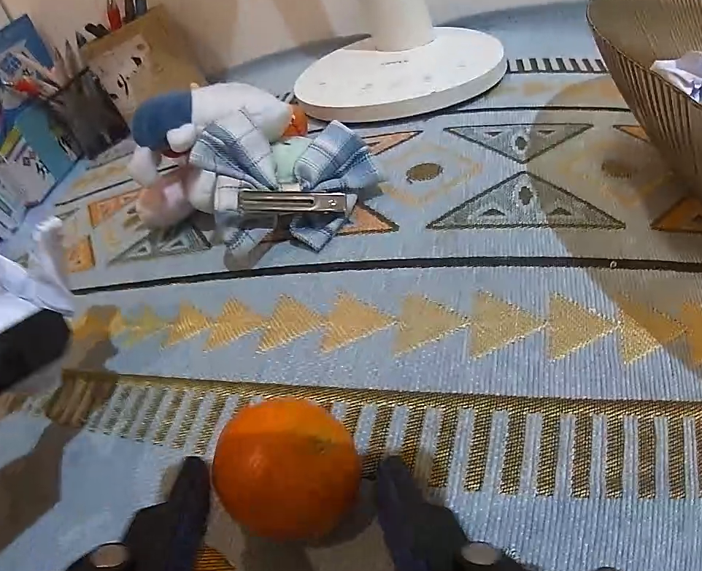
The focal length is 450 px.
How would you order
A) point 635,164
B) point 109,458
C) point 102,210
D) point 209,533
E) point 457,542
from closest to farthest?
point 457,542, point 209,533, point 109,458, point 635,164, point 102,210

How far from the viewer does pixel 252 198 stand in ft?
0.600

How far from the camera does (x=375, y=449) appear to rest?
0.421 feet

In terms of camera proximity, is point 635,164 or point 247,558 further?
point 635,164

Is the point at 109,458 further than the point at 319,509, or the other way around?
the point at 109,458

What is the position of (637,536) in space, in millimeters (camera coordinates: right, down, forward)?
(79, 61, 88)

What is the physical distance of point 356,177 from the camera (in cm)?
20.5

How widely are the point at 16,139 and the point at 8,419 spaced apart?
35.6 cm

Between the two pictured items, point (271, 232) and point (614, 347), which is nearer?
point (614, 347)

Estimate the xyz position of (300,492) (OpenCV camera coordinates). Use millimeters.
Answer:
(-11, 48, 95)

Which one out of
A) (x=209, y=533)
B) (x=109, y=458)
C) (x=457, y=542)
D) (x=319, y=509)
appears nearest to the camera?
(x=457, y=542)

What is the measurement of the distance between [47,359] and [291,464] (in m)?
0.091

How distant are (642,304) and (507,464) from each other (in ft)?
0.249

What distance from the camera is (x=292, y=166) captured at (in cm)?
19.9

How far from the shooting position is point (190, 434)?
5.89 inches

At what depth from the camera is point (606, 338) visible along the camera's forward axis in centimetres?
13.1

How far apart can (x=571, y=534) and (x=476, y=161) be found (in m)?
0.171

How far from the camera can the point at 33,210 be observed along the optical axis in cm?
41.3

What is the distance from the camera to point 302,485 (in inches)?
3.78

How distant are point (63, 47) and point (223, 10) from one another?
221 millimetres

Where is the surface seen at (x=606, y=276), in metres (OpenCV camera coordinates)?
(0.094, -0.007, 0.146)

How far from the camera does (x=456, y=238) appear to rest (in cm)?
18.0

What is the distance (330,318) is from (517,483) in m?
0.090
